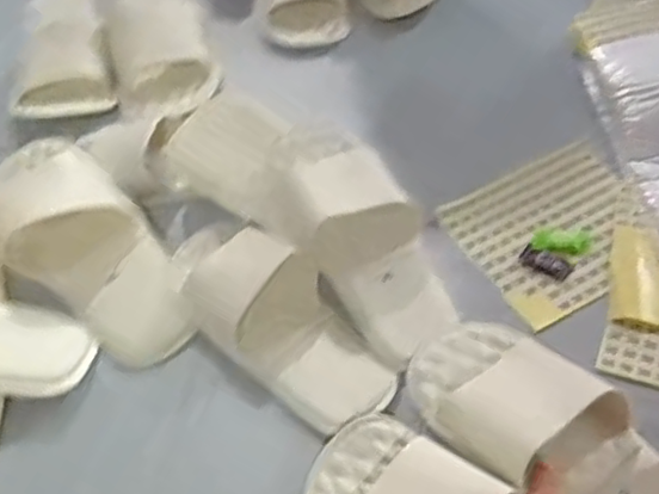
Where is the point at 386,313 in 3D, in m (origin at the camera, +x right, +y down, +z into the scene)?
(0.047, 0.054, 0.627)

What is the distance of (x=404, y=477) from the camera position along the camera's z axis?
52.2 centimetres

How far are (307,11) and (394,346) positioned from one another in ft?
1.483

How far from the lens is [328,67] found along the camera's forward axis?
2.943 ft

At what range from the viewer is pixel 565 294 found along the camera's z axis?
640 millimetres

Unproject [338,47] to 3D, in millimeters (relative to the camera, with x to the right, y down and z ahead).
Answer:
(12, -226, 887)

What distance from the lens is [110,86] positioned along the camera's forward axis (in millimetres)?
855

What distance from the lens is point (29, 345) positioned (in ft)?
2.134

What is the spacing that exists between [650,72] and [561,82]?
0.342 feet

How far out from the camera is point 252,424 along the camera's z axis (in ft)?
1.914

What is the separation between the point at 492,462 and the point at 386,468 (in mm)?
77

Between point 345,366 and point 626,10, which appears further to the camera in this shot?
point 626,10

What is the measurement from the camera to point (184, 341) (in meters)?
0.641

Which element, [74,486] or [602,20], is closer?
[74,486]

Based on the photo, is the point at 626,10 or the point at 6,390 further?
the point at 626,10

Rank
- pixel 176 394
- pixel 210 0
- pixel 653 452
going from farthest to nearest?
pixel 210 0 > pixel 176 394 > pixel 653 452

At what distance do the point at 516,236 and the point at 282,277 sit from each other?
0.214 meters

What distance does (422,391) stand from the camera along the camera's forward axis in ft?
1.916

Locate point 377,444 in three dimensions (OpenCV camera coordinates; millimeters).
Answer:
(36, 145, 557)

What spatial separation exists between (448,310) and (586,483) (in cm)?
18.1

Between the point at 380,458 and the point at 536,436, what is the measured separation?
0.373 ft

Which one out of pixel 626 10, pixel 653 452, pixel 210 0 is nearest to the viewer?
pixel 653 452

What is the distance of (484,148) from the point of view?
910 millimetres
